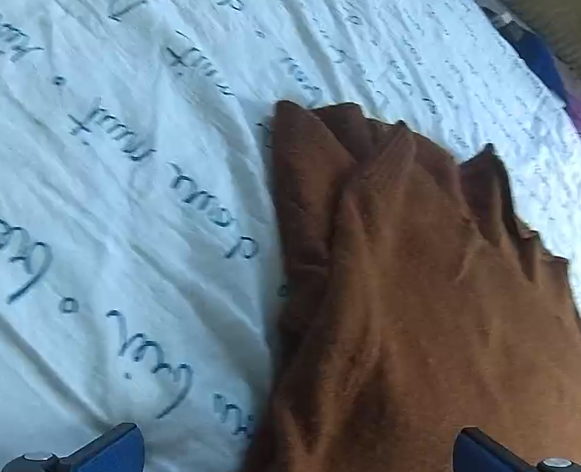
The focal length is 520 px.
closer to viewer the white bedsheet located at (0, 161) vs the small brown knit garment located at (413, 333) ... The white bedsheet.
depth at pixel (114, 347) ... 5.7 inches.
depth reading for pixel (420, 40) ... 18.2 inches.
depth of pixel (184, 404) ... 6.0 inches.
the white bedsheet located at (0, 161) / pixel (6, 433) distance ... 3.4 inches.
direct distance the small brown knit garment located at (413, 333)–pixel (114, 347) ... 5.1 inches.
